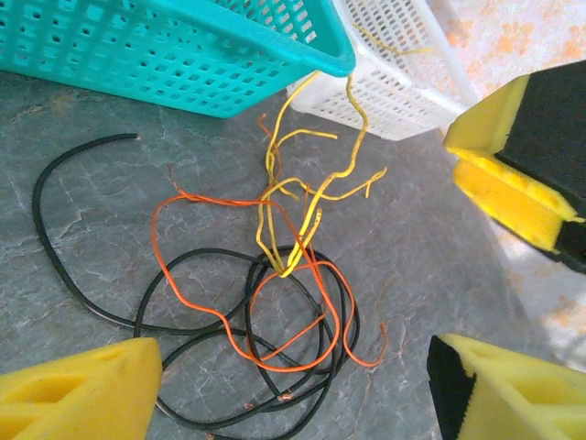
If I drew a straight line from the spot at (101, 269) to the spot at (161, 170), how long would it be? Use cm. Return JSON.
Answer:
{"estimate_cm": 7.7}
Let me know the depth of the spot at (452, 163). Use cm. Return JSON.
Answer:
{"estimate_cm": 60.1}
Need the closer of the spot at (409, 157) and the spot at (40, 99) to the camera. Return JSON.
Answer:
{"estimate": "spot at (40, 99)"}
